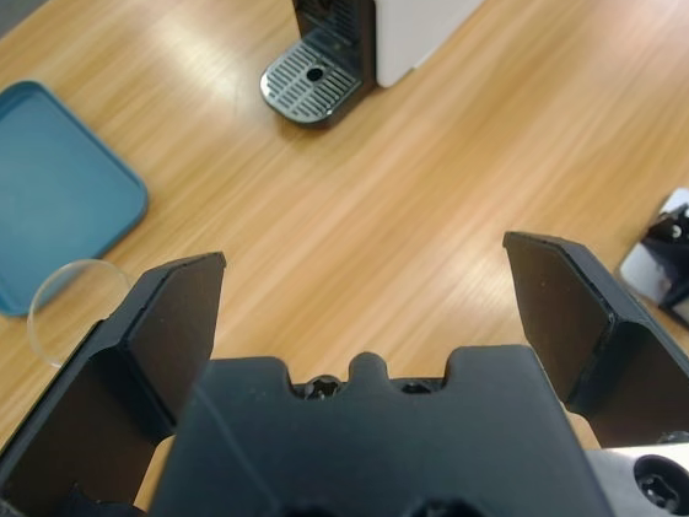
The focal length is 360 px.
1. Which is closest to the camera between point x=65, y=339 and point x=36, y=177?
point x=65, y=339
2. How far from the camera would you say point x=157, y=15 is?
440 millimeters
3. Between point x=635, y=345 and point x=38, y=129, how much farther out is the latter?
332 millimeters
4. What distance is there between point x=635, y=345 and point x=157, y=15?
544 millimeters
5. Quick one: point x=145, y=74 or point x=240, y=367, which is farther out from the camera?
point x=145, y=74
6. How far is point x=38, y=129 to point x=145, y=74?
124 millimeters
